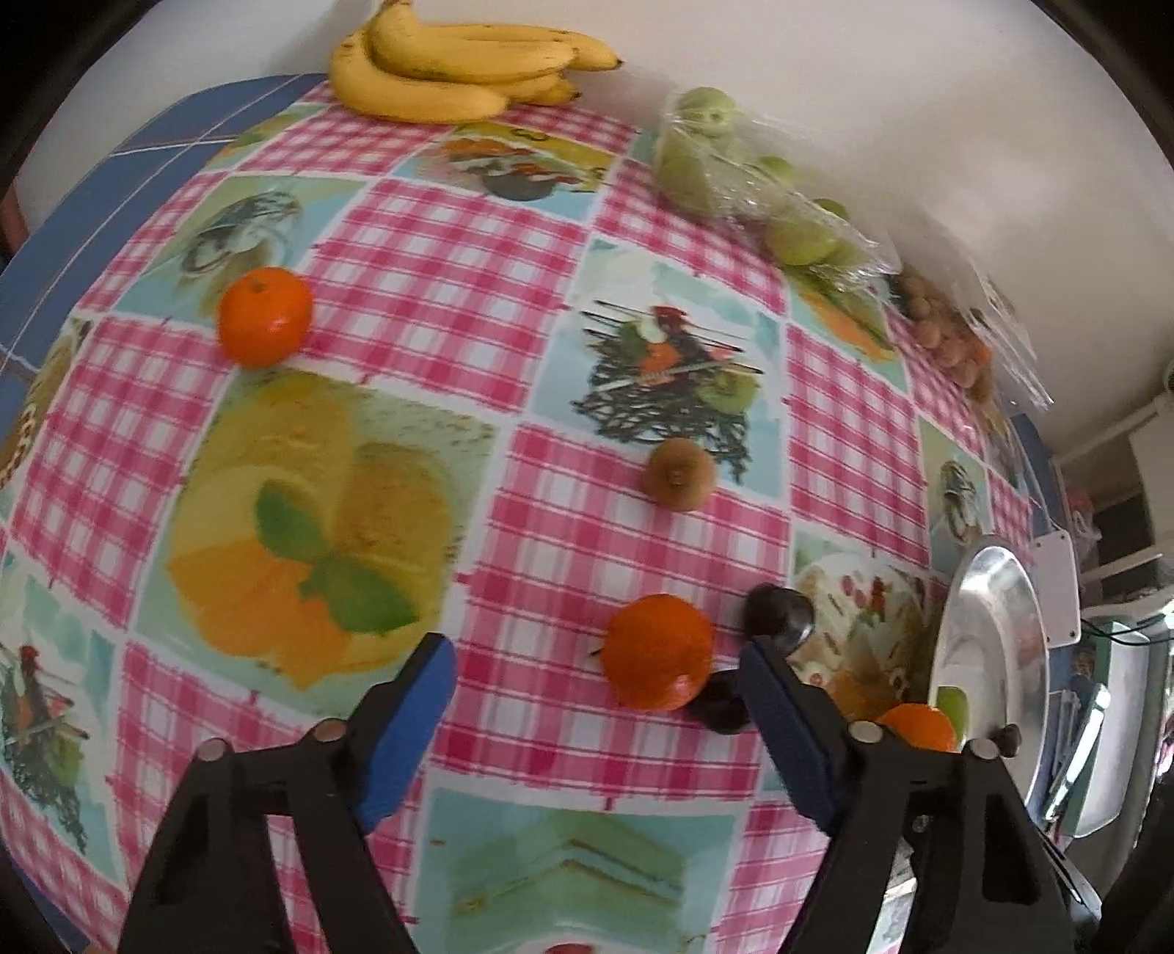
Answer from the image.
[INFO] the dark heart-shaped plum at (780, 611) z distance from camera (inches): 5.7
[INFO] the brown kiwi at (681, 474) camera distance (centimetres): 14.7
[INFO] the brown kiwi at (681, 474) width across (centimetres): 2.5
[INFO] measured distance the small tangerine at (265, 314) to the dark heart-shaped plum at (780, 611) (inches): 8.1
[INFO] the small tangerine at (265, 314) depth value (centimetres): 11.0
